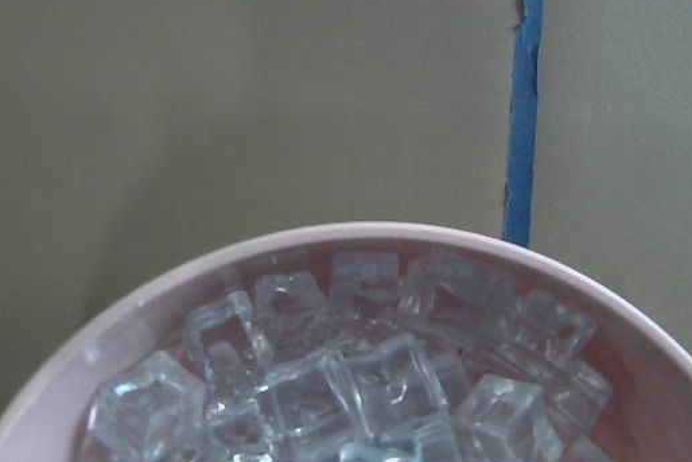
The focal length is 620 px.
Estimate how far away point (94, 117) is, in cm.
24.0
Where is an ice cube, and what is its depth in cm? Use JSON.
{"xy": [147, 412], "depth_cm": 17.7}
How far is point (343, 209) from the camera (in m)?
0.240
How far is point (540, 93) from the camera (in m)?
0.242
